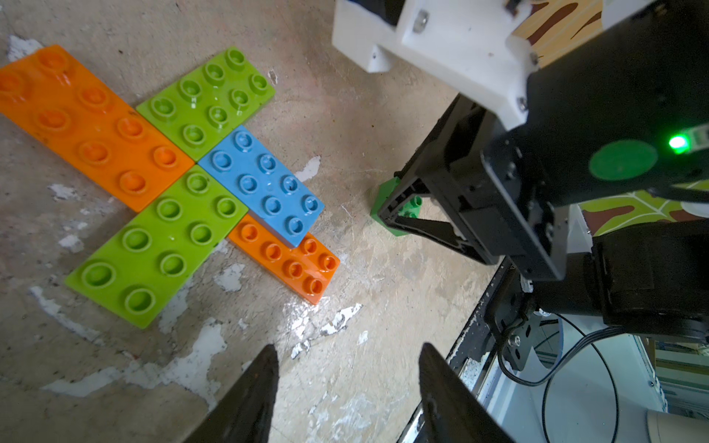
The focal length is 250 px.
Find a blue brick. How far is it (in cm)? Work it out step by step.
Position in the image: (240, 162)
Opposite edges: (246, 205), (284, 166)
Size in the image = sqrt((284 - 246)**2 + (205 - 166)**2) = 54 px
Physical size ~ 3.1 cm
Distance from the camera = focal length * physical size / size in the image = 250 * 3.1 / 54 = 14.4 cm
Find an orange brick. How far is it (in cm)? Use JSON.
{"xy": [151, 159], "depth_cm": 11.2}
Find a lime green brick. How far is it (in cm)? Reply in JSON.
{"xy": [139, 270], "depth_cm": 10.2}
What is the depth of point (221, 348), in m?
0.129
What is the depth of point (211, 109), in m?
0.126
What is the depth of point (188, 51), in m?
0.147
